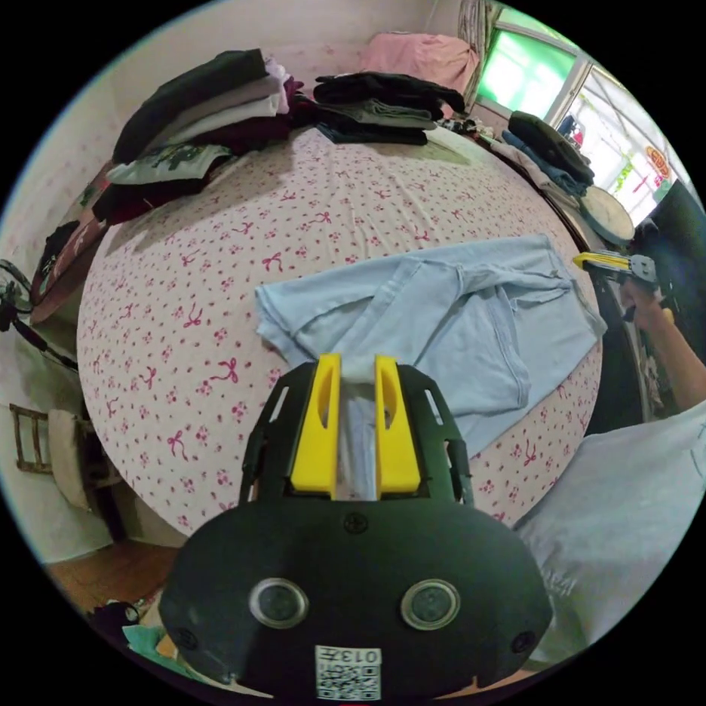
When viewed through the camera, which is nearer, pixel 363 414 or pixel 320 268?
pixel 363 414

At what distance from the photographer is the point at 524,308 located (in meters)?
0.228

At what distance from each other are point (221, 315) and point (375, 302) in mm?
159

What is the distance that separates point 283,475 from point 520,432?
25.2 cm

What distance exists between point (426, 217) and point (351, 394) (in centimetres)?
27.3

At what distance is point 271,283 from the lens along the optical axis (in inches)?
8.38

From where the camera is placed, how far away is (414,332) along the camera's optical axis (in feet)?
0.625

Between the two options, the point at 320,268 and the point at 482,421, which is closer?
the point at 482,421

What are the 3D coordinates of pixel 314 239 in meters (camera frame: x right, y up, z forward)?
(-0.047, 0.137, 0.235)

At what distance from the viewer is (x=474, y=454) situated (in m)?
0.172

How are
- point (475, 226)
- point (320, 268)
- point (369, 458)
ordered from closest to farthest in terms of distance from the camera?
point (369, 458), point (320, 268), point (475, 226)

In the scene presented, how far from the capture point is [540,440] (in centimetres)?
18.3

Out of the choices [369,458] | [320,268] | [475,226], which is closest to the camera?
[369,458]

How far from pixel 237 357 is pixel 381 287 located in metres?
0.155

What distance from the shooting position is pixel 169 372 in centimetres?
17.5

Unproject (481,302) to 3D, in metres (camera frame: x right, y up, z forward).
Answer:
(0.145, 0.058, 0.212)

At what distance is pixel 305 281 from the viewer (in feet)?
0.684

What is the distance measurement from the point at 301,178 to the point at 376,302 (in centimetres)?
27.9

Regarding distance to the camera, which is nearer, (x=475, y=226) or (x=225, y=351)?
(x=225, y=351)

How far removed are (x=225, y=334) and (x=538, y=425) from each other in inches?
14.57

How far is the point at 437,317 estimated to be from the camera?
7.73 inches

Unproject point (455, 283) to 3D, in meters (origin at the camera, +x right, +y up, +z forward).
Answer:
(0.110, 0.075, 0.207)

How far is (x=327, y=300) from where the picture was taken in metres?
0.203
